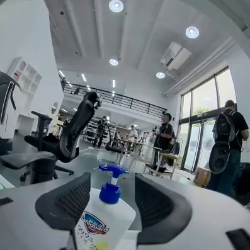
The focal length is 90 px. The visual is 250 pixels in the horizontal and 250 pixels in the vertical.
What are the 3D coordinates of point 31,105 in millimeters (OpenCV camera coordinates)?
(-2734, -616, 2019)

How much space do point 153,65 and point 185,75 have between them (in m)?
2.220

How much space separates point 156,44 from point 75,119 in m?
5.977

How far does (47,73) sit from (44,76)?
0.165 metres

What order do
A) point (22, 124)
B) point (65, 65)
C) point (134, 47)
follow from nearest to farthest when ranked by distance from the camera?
point (22, 124) < point (134, 47) < point (65, 65)

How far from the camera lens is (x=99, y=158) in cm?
270.6

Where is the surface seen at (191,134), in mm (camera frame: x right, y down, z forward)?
(3396, 452, 4419)

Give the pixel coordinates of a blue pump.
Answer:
[110, 193]

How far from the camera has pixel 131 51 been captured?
525.4 cm

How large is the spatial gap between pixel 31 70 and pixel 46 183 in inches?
129.18

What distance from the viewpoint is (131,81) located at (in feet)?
21.528

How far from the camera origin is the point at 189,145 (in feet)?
14.339

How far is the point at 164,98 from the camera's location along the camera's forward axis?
6824 millimetres

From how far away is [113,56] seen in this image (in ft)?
19.536

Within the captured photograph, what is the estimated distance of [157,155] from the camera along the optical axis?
5.887 feet

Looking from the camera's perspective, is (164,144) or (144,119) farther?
(144,119)

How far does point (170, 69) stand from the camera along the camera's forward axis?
15.863ft

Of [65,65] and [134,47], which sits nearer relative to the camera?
[134,47]
